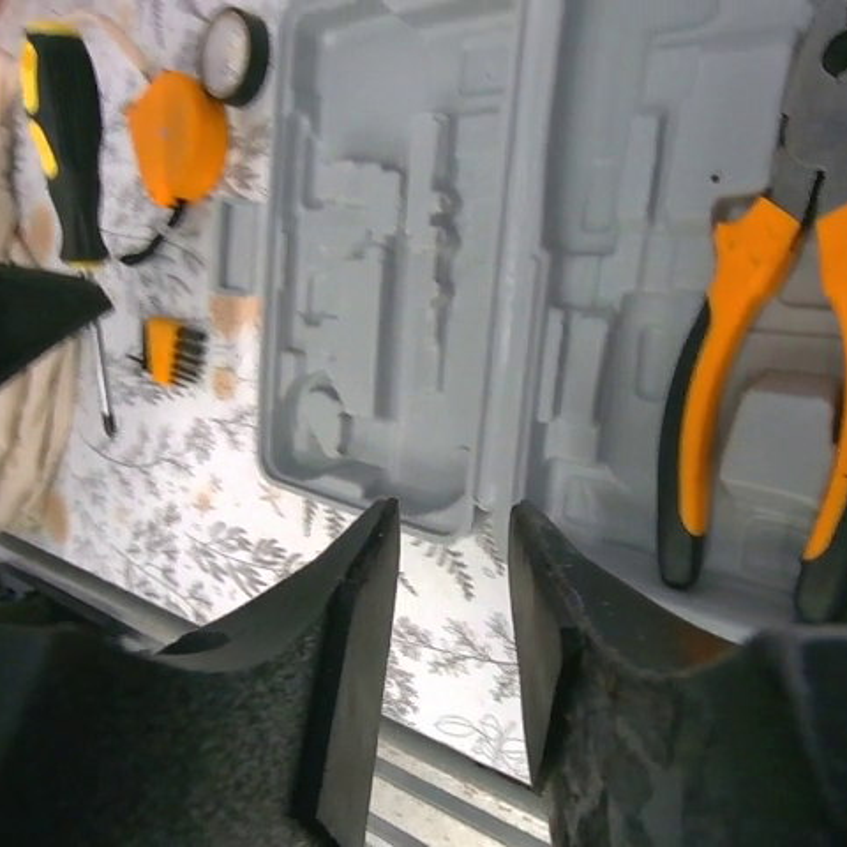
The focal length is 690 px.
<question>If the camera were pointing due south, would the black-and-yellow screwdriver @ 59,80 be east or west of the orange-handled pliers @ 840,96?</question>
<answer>East.</answer>
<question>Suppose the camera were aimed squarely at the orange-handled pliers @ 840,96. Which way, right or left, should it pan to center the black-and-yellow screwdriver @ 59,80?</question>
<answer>Left.</answer>
